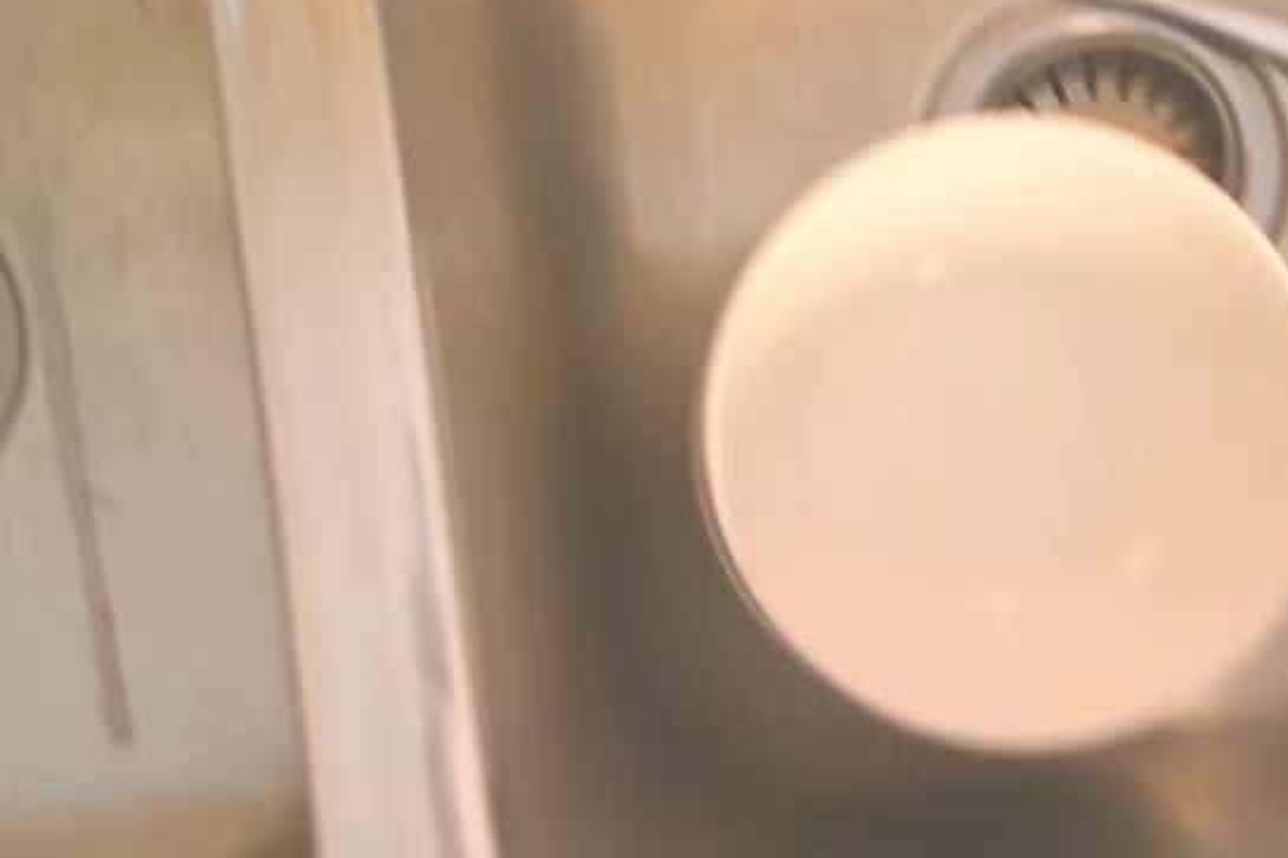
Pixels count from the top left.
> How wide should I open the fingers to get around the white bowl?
approx. 15.1 cm
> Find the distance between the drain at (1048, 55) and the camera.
approx. 43.8 cm
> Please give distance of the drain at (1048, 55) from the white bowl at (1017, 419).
approx. 13.5 cm
